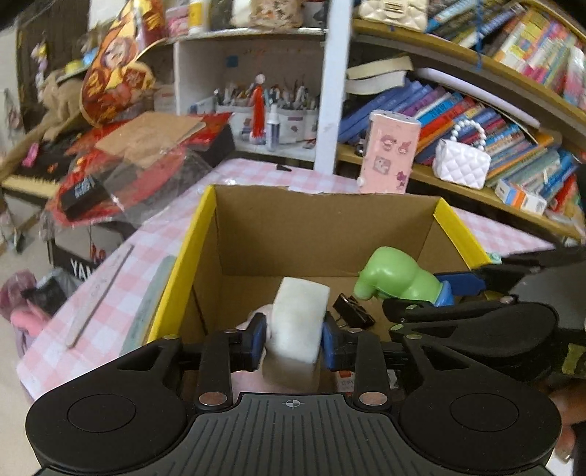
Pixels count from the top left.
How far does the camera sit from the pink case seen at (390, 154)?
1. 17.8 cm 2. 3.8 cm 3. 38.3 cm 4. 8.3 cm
3

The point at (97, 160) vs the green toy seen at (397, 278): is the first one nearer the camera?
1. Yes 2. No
2

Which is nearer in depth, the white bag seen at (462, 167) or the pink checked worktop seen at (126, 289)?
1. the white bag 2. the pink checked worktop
2

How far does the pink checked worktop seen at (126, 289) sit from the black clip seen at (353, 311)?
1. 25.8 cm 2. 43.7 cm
1

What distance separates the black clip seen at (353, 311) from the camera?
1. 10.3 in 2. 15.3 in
1

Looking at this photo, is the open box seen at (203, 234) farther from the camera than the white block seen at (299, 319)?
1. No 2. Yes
2

